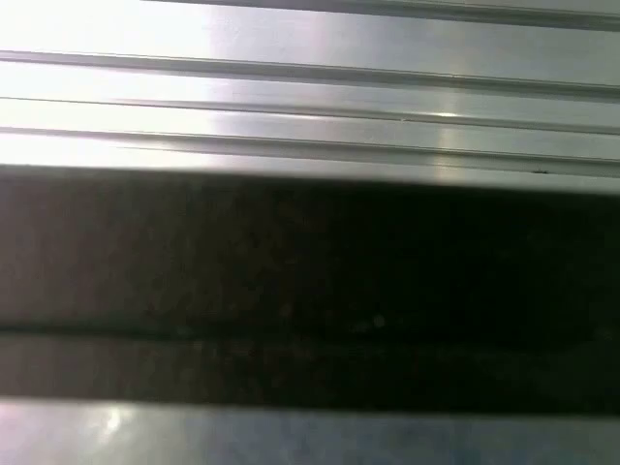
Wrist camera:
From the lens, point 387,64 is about 19.9 centimetres away.
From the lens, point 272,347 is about 13.9 centimetres away.
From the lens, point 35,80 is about 19.4 centimetres away.
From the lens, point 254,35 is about 19.8 centimetres away.
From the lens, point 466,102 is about 20.0 centimetres away.
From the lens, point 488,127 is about 20.1 centimetres away.
